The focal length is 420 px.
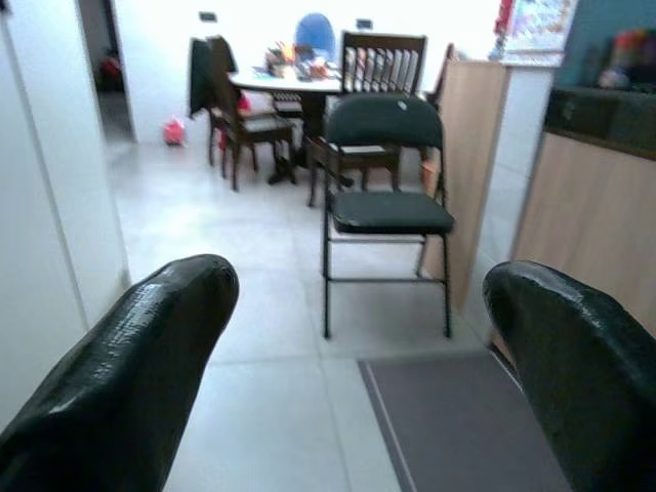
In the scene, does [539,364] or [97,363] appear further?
[539,364]

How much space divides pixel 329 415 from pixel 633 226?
0.826 m

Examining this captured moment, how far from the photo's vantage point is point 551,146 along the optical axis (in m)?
1.060

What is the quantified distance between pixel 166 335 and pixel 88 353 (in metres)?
0.012

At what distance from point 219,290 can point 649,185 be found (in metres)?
1.014

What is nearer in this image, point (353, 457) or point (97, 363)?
point (97, 363)

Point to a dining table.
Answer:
(278, 83)

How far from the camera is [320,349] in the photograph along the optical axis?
51.42 inches

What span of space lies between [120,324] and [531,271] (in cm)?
8.1

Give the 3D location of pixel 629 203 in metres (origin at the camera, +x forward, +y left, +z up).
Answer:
(0.874, -0.640, 0.082)

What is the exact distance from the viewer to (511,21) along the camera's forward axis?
120.0cm

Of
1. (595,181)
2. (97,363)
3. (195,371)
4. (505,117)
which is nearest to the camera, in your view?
(97,363)

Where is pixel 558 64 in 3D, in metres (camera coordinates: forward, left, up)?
(1.048, -0.586, 0.452)

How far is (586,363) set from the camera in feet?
0.229

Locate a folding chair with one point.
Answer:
[384,205]

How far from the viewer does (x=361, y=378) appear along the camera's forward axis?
47.17 inches

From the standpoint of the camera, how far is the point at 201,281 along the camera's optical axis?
0.285ft

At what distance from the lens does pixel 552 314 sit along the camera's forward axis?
0.079m

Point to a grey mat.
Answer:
(451, 420)

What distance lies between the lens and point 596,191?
94.4cm
